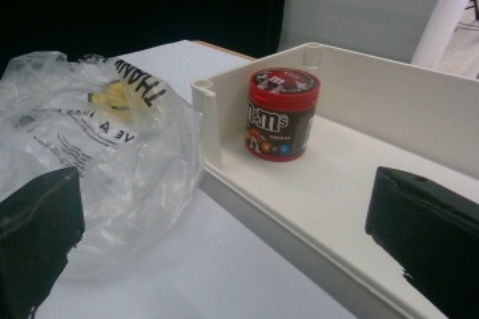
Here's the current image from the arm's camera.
The camera is separated from the candy jar by 25.5 centimetres.
The span of the candy jar from edge to edge is 5.8 centimetres.
The image puts the white tray at a depth of 25.4 centimetres.
distance from the white tray located at column 345, row 193 to the candy jar located at column 280, row 112 is roughly 9.2 centimetres
Physically, the candy jar is about 9.0 centimetres in length.
